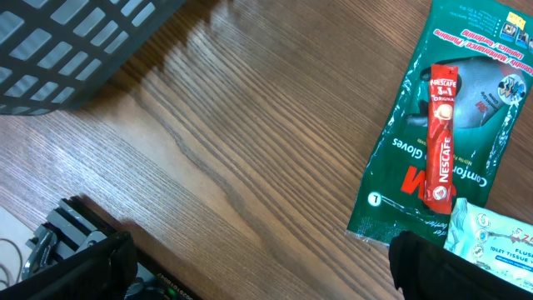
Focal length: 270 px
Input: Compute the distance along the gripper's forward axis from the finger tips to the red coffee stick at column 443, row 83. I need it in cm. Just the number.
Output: 21.4
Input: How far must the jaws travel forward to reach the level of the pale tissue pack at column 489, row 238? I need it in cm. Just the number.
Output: 13.0
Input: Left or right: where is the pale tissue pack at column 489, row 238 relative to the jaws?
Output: right
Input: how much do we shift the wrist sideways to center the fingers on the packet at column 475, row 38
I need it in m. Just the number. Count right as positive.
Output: +0.222
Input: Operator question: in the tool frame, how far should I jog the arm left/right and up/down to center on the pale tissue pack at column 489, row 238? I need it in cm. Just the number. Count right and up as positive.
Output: (+22.1, -12.3)
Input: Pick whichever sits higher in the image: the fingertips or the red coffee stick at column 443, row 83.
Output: the red coffee stick at column 443, row 83
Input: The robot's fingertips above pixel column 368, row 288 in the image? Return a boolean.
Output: true
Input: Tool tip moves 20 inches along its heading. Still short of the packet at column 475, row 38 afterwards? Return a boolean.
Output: false
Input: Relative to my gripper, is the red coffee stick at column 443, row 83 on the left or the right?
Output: right
